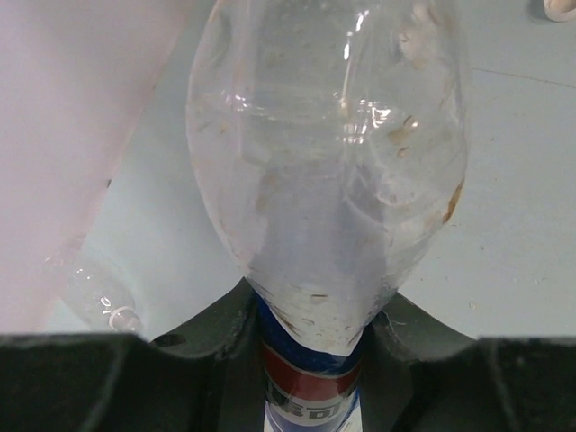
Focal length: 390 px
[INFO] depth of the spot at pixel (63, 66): 56 centimeters
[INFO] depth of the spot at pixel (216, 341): 7 centimeters
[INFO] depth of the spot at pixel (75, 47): 56 centimeters
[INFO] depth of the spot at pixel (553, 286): 25 centimeters
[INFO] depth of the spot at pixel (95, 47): 57 centimeters
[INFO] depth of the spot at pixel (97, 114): 61 centimeters
